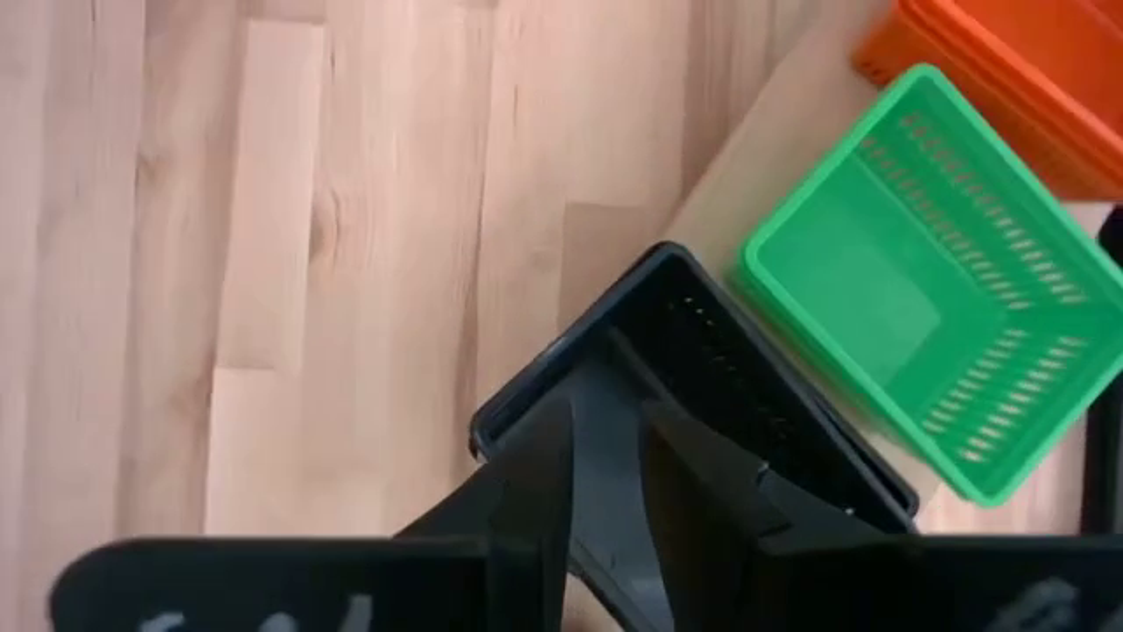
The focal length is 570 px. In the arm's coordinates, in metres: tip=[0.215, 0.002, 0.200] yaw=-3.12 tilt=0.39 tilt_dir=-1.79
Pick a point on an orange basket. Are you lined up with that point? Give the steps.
Orange basket: pixel (1050, 106)
Going straight down, the gripper lands at: (539, 360)
Offset right in the picture ≈ 0.199 m
Offset up in the picture ≈ 0.109 m
Picture right, in the arm's axes = (cos(yaw), sin(yaw)) = (cos(-3.12), sin(-3.12)) = (-1.000, -0.022)
Picture up, in the arm's axes = (-sin(yaw), cos(yaw)) = (0.022, -1.000)
Move = offset right * picture right + offset up * picture up = 0.199 * (-1.000, -0.022) + 0.109 * (0.022, -1.000) = (-0.197, -0.113) m
Target = tip + move = (0.215, 0.002) + (-0.197, -0.113) = (0.018, -0.111) m
Distance to move = sqrt((-0.197)^2 + (-0.113)^2) = 0.227 m
Lined up (within 0.02 m)? 0.227 >= 0.02, so no
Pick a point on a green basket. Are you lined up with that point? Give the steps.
Green basket: pixel (925, 272)
Going straight down, the gripper lands at: (539, 360)
Offset right in the picture ≈ 0.198 m
Offset up in the picture ≈ 0.048 m
Picture right, in the arm's axes = (cos(yaw), sin(yaw)) = (cos(-3.12), sin(-3.12)) = (-1.000, -0.022)
Picture up, in the arm's axes = (-sin(yaw), cos(yaw)) = (0.022, -1.000)
Move = offset right * picture right + offset up * picture up = 0.198 * (-1.000, -0.022) + 0.048 * (0.022, -1.000) = (-0.197, -0.052) m
Target = tip + move = (0.215, 0.002) + (-0.197, -0.052) = (0.018, -0.050) m
Distance to move = sqrt((-0.197)^2 + (-0.052)^2) = 0.204 m
Lined up (within 0.02 m)? 0.204 >= 0.02, so no
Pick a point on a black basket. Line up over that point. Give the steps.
Black basket: pixel (664, 323)
Going straight down, the gripper lands at: (539, 360)
Offset right in the picture ≈ 0.050 m
Offset up in the picture ≈ 0.020 m
Picture right, in the arm's axes = (cos(yaw), sin(yaw)) = (cos(-3.12), sin(-3.12)) = (-1.000, -0.022)
Picture up, in the arm's axes = (-sin(yaw), cos(yaw)) = (0.022, -1.000)
Move = offset right * picture right + offset up * picture up = 0.050 * (-1.000, -0.022) + 0.020 * (0.022, -1.000) = (-0.050, -0.021) m
Target = tip + move = (0.215, 0.002) + (-0.050, -0.021) = (0.165, -0.019) m
Distance to move = sqrt((-0.050)^2 + (-0.021)^2) = 0.054 m
Lined up before the move (within 0.02 m)? 0.054 >= 0.02, so no
